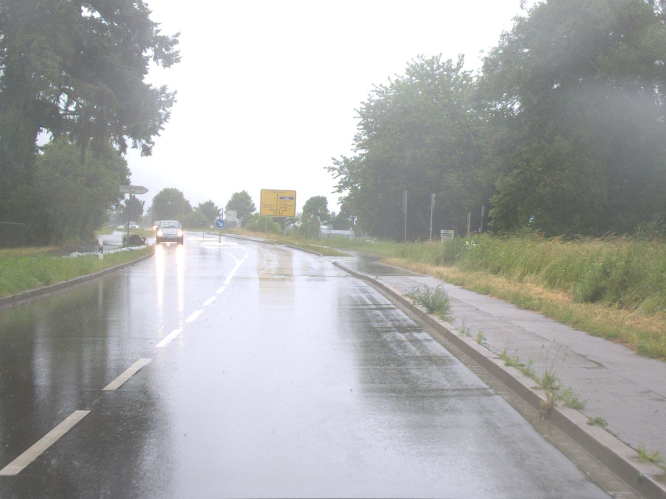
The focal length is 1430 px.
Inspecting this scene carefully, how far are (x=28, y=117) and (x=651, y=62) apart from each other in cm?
2773

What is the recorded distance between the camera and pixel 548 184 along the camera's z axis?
71.6 metres

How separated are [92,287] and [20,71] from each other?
2286 cm

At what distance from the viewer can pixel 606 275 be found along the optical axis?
2337 cm

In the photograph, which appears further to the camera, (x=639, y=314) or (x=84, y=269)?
(x=84, y=269)

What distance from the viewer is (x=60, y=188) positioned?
6220cm

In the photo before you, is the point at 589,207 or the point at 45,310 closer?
the point at 45,310

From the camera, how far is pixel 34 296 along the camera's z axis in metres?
27.6

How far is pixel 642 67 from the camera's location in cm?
6417

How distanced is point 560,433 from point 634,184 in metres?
61.7

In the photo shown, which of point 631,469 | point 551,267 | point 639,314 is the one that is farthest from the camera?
point 551,267

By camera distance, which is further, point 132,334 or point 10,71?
point 132,334

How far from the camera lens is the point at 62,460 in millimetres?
9162

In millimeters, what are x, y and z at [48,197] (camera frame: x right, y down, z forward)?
(-12364, -2262, 61980)

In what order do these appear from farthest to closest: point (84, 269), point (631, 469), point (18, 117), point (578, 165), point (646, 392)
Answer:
point (578, 165), point (18, 117), point (84, 269), point (646, 392), point (631, 469)

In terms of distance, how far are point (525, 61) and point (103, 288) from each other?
37.6m

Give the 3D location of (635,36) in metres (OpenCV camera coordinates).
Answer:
(14.23, -9.95, 67.06)

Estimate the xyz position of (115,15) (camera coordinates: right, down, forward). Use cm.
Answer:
(-909, -972, 5948)

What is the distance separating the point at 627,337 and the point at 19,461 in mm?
10052

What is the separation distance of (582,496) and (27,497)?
3.16 meters

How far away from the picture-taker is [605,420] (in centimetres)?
1070

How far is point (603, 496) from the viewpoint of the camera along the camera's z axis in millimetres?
8251

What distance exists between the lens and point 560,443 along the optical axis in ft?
36.5
